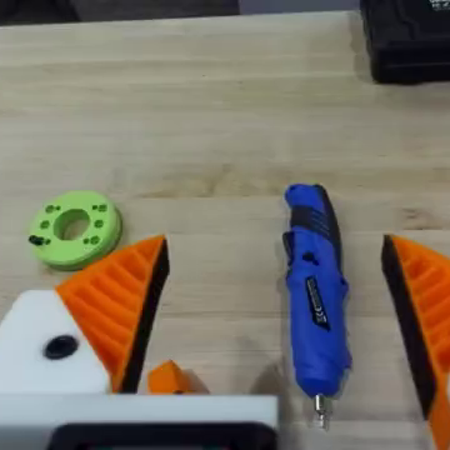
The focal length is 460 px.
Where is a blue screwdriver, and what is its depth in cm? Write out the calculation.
Position in the image: (316, 281)
Endpoints: (309, 185), (327, 416)
Size in pixels = √((327 - 309)² + (416 - 185)²) = 232 px
Real size ≈ 21.3 cm
Depth = focal length · real size / size in pixels = 460 · 21.3 / 232 = 42.2 cm
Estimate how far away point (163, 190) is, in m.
0.512
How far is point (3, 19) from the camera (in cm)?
120.3
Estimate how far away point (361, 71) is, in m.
0.586
